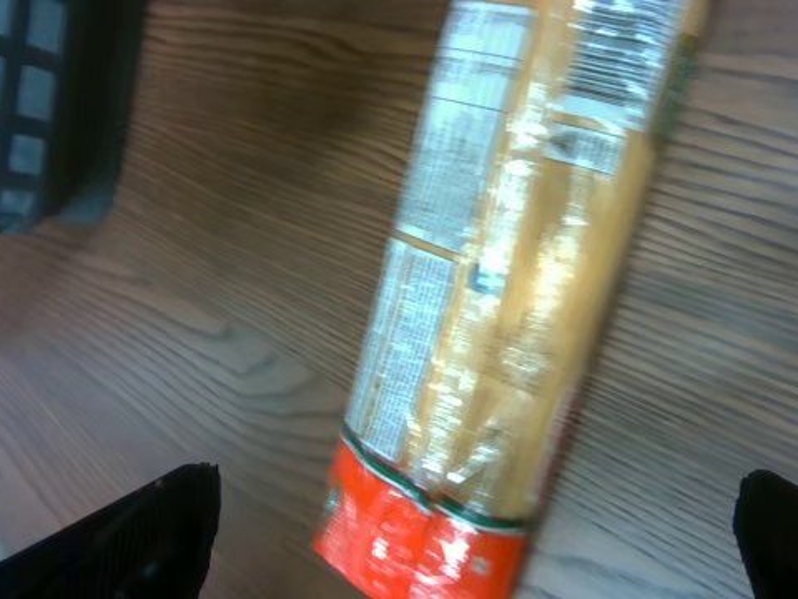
how far left or right do the fingers have to go to be in line with the barcode at (627, 27)
(in mm) Positive means right. Answer: 42
The barcode at (627, 27): how far in front of the fingers, along the direction the hand points in mm? Answer: 102
In the wrist cam, what up/down offset separates the end effector's pointing axis from the barcode at (627, 27) in mm? Count up as positive. Answer: 78
